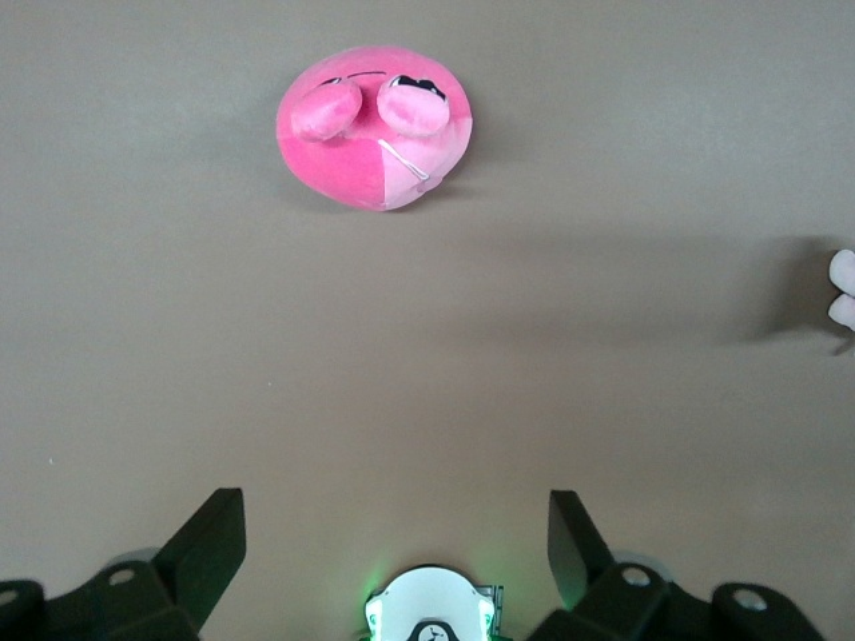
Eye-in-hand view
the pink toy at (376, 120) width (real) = 17.4 centimeters
